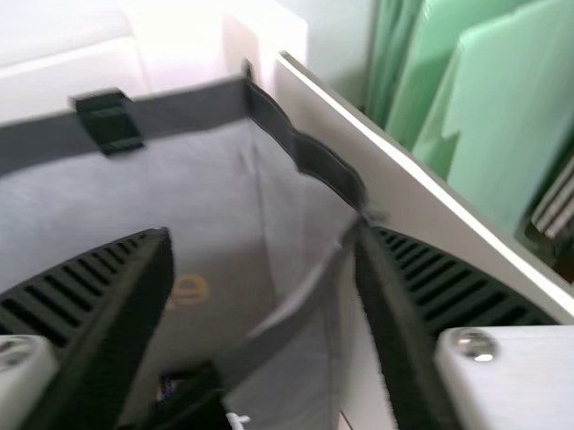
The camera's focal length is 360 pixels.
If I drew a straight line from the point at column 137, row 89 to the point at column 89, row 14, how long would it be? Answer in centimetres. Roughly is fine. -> ~16 centimetres
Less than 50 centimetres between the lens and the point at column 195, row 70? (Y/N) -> Y
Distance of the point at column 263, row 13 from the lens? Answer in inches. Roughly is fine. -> The point at column 263, row 13 sits about 9 inches away.
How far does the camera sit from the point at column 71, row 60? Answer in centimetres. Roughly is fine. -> Maybe 24 centimetres.
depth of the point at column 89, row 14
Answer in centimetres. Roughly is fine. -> The depth is 37 centimetres.
